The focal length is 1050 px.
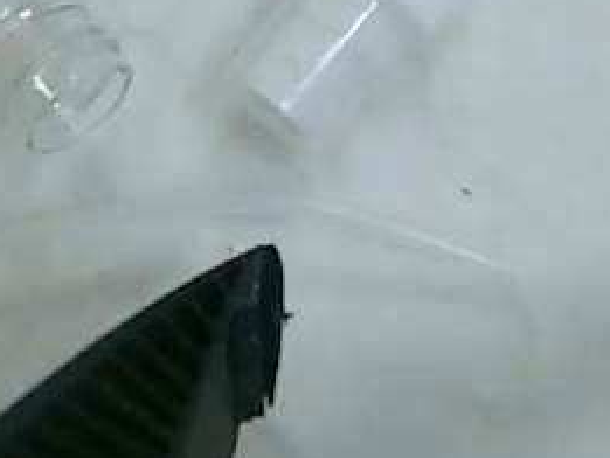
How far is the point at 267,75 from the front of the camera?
0.156 metres

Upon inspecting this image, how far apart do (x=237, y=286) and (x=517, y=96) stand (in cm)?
6.0

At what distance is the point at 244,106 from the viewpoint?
0.165 meters

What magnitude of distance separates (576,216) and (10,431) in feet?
0.296

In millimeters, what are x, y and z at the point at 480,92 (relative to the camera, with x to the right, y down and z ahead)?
(27, -21, 161)

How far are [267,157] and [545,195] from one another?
1.69 inches

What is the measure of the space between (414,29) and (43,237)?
0.217 feet

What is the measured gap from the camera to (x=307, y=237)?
16.1cm

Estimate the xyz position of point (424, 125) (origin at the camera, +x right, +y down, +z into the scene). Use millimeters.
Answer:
(18, -16, 161)

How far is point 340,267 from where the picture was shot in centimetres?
16.0

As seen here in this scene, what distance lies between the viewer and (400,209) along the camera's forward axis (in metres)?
0.160

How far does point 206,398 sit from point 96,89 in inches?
2.95

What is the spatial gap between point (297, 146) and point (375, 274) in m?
0.023

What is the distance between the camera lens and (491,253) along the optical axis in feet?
0.517

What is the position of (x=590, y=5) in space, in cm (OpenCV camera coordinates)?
(4.5, -3.5, 16.1)

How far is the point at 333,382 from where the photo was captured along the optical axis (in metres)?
0.158

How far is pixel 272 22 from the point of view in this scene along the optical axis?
6.29 inches

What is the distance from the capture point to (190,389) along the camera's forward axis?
109 mm
